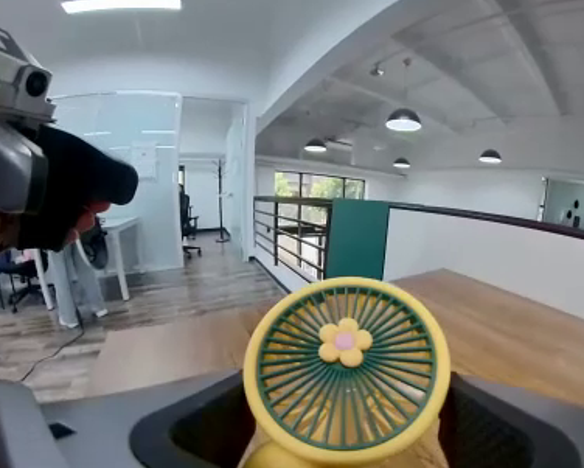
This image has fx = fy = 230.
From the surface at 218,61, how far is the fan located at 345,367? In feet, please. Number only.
13.4

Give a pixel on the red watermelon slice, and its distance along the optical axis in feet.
no red watermelon slice visible

